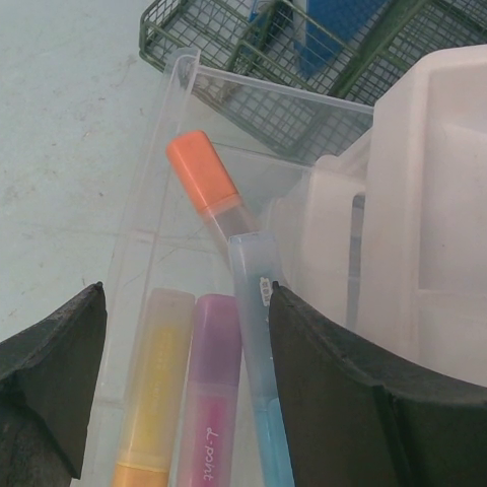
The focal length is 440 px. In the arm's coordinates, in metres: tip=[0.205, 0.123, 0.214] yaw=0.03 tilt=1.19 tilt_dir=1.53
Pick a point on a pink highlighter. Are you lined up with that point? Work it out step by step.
Pink highlighter: at (215, 342)
Where the gripper would land, going straight down: (166, 315)
Offset right in the image ≈ 0.022 m
Offset up in the image ≈ -0.013 m
Image right, in the arm's axes = (cos(yaw), sin(yaw)) = (cos(0.03), sin(0.03)) = (1.000, 0.030)
Image up, in the arm's axes = (-sin(yaw), cos(yaw)) = (-0.030, 1.000)
Move = offset right × image right + offset up × image up = 0.022 × (1.000, 0.030) + (-0.013) × (-0.030, 1.000) = (0.022, -0.012) m
Target = tip + move = (0.205, 0.123) + (0.022, -0.012) = (0.227, 0.111) m
Distance to move = √(0.022² + (-0.012)²) = 0.025 m
Lined up (within 0.02 m)? 0.025 ≥ 0.02, so no
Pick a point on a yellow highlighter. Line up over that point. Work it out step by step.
Yellow highlighter: at (153, 400)
Where the gripper would land, going straight down: (166, 315)
Offset right in the image ≈ -0.005 m
Offset up in the image ≈ -0.037 m
Image right, in the arm's axes = (cos(yaw), sin(yaw)) = (cos(0.03), sin(0.03)) = (1.000, 0.030)
Image up, in the arm's axes = (-sin(yaw), cos(yaw)) = (-0.030, 1.000)
Move = offset right × image right + offset up × image up = -0.005 × (1.000, 0.030) + (-0.037) × (-0.030, 1.000) = (-0.004, -0.037) m
Target = tip + move = (0.205, 0.123) + (-0.004, -0.037) = (0.201, 0.086) m
Distance to move = √((-0.004)² + (-0.037)²) = 0.037 m
Lined up before moving (within 0.02 m)? 0.037 ≥ 0.02, so no
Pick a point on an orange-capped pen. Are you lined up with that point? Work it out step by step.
Orange-capped pen: at (192, 154)
Where the gripper would land, going straight down: (166, 315)
Offset right in the image ≈ 0.011 m
Offset up in the image ≈ 0.081 m
Image right, in the arm's axes = (cos(yaw), sin(yaw)) = (cos(0.03), sin(0.03)) = (1.000, 0.030)
Image up, in the arm's axes = (-sin(yaw), cos(yaw)) = (-0.030, 1.000)
Move = offset right × image right + offset up × image up = 0.011 × (1.000, 0.030) + 0.081 × (-0.030, 1.000) = (0.009, 0.081) m
Target = tip + move = (0.205, 0.123) + (0.009, 0.081) = (0.214, 0.204) m
Distance to move = √(0.009² + 0.081²) = 0.081 m
Lined up (within 0.02 m)? 0.081 ≥ 0.02, so no
